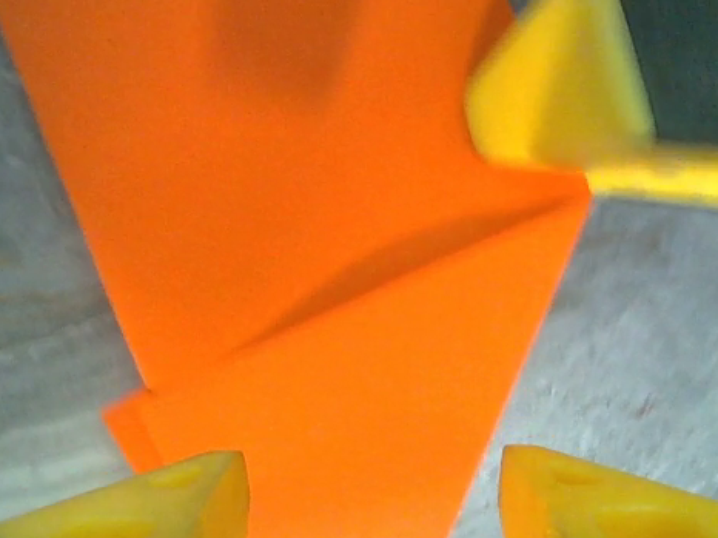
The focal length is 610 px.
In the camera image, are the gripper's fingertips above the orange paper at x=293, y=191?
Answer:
no
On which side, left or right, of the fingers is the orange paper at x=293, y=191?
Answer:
left
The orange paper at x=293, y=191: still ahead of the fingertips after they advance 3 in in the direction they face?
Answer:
no
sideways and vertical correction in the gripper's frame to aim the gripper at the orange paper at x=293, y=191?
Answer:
0.7 in left, 1.1 in up
